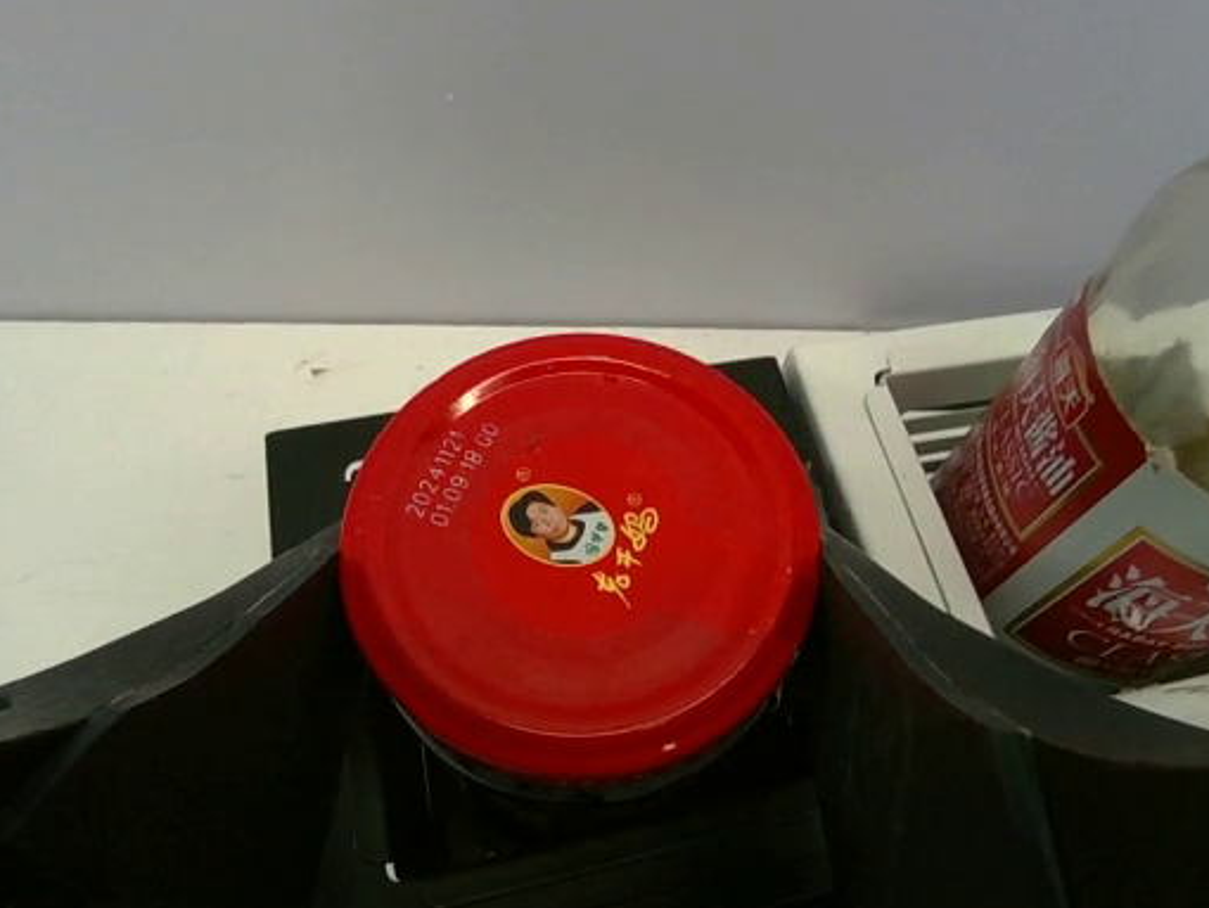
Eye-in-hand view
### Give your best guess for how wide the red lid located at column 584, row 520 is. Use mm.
Roughly 63mm.

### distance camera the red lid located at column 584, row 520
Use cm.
Its depth is about 12.6cm.

